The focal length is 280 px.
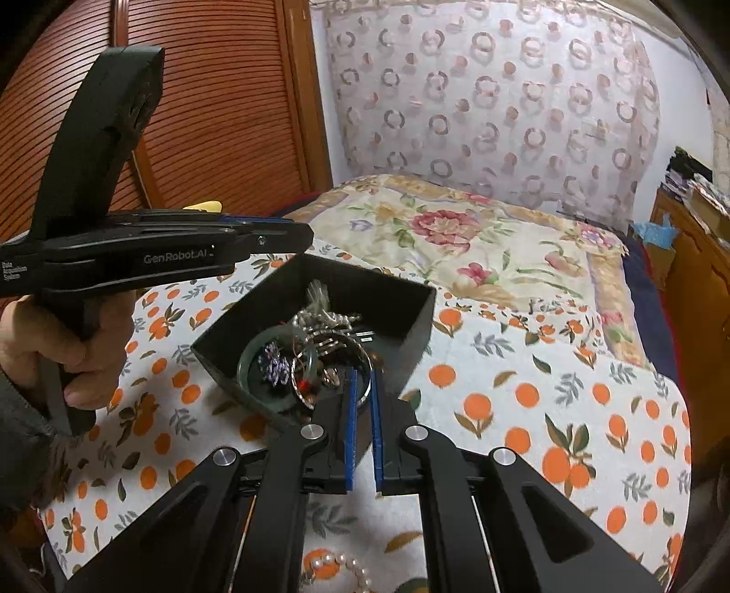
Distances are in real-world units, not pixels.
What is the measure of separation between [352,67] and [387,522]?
7.436 ft

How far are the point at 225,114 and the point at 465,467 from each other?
1.081 meters

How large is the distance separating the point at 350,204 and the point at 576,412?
1049 millimetres

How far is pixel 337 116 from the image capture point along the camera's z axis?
5.837ft

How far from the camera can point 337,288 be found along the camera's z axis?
238 millimetres

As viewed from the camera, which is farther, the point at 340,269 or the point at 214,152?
the point at 214,152

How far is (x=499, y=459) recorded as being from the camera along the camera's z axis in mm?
63

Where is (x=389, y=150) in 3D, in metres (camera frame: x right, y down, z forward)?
(0.190, -1.142, 1.811)

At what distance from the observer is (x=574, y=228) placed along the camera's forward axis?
2.923 feet

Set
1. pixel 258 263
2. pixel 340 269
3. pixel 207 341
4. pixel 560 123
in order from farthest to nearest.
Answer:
pixel 560 123
pixel 258 263
pixel 340 269
pixel 207 341

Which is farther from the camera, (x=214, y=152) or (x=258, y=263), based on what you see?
(x=214, y=152)

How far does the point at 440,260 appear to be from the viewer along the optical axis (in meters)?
0.785

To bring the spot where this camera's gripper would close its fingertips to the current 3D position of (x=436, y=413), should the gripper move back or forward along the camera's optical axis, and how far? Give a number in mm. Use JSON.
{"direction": "forward", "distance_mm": 51}

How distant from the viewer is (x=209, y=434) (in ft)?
0.582

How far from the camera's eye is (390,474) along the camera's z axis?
6.7 centimetres

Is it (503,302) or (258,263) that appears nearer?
(258,263)

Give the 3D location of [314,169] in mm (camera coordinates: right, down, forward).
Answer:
(-247, -708, 1295)

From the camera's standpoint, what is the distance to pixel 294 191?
1.154 meters

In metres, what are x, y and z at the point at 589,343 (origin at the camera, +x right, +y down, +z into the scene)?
(0.453, 0.070, 0.426)

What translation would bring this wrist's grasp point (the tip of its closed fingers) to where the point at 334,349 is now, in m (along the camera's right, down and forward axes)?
(-0.022, -0.006, 0.077)

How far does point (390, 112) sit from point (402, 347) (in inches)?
79.22

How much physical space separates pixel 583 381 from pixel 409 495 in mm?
167

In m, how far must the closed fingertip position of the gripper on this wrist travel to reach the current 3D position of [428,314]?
0.080

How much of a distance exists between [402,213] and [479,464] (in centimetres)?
106.6

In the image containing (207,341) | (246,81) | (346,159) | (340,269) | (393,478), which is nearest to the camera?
(393,478)

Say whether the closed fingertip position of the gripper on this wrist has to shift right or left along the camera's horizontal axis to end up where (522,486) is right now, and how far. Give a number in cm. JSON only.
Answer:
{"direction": "right", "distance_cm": 4.0}

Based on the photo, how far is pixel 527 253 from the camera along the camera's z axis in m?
0.798
